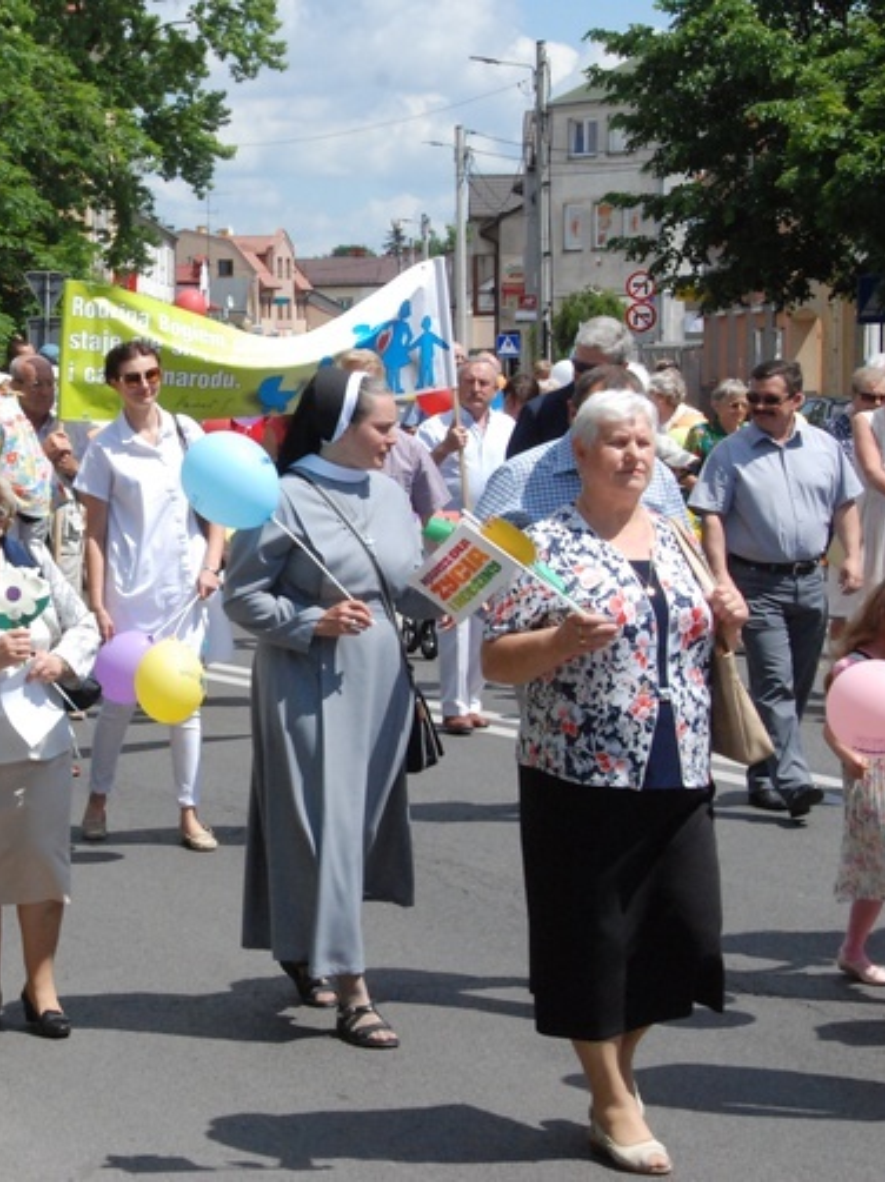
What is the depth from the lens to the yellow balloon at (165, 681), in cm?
730.5
